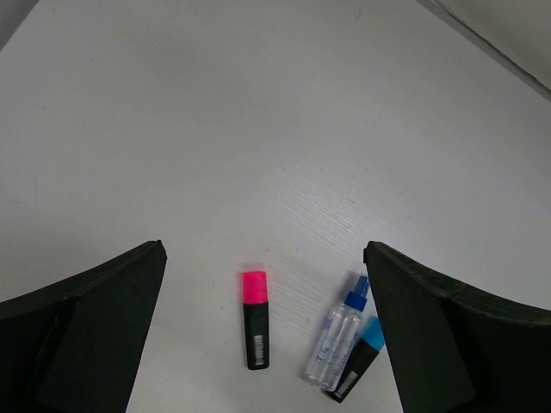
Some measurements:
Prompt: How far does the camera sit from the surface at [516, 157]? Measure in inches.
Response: That's 17.8in.

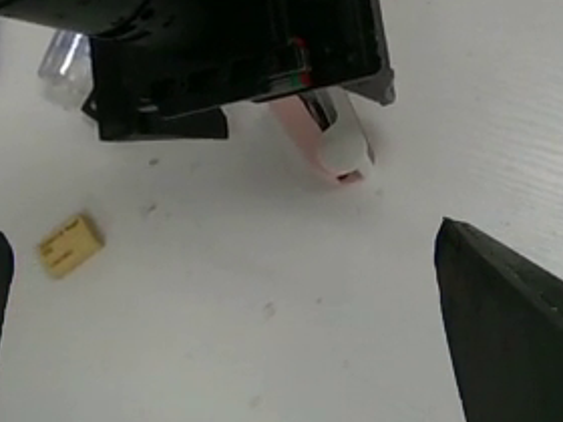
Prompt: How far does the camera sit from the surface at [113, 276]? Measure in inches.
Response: That's 17.4in.

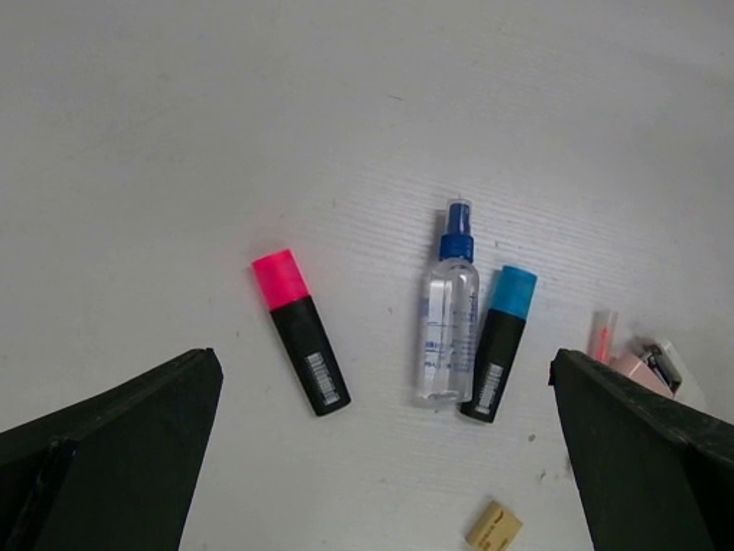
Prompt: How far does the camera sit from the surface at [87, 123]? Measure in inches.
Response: That's 14.1in.

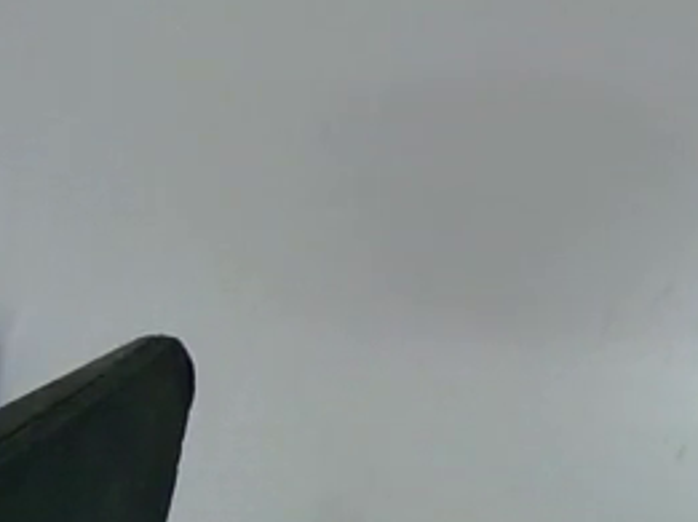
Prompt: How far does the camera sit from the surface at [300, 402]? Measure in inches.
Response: That's 15.9in.

